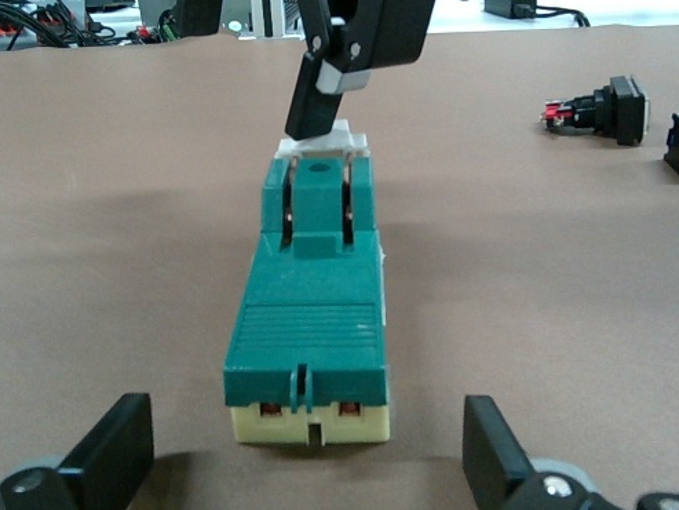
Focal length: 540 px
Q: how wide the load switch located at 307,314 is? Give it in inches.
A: 1.7
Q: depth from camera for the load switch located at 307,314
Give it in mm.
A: 156
